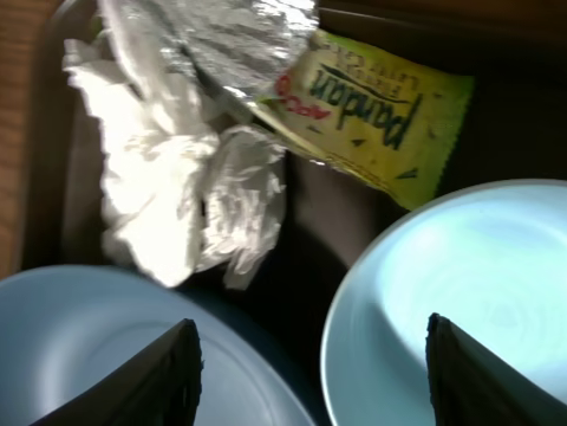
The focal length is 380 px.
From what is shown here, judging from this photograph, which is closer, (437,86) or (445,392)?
(445,392)

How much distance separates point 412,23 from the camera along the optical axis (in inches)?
5.57

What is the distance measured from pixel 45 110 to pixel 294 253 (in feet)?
0.478

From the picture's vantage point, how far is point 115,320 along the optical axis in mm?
200

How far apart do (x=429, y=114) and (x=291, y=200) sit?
0.067m

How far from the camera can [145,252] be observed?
139 mm

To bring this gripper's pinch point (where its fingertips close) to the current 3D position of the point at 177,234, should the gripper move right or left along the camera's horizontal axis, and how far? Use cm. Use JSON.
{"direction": "left", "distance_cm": 4.1}

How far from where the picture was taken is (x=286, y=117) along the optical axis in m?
0.132

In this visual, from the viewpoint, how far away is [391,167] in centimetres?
14.0

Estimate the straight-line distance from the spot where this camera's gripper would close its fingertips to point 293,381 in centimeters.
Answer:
4.4

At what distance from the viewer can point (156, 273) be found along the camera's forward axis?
13.9 cm

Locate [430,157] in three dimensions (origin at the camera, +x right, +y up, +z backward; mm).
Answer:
(55, 21, -140)

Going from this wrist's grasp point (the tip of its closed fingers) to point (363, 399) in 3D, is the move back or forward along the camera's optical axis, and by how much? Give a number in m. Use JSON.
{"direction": "forward", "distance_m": 0.045}

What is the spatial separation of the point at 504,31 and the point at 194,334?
15.3 centimetres

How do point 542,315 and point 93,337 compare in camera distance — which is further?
point 93,337

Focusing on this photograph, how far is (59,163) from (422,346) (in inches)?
7.74

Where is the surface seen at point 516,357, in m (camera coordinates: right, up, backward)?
(0.097, -0.060, -0.153)

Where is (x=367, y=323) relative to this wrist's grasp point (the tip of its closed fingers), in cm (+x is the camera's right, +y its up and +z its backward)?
(2.8, -0.9, -5.6)

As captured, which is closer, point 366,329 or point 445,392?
point 445,392

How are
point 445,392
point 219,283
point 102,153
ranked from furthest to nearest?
1. point 102,153
2. point 219,283
3. point 445,392

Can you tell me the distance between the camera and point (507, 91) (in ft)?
0.465

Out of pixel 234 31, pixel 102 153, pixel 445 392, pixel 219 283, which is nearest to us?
pixel 445 392

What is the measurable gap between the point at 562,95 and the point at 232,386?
0.632 ft

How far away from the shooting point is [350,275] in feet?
0.383

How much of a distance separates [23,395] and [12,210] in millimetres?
98

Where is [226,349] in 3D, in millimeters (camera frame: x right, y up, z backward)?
(-27, -66, -188)

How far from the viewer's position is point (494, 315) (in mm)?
153
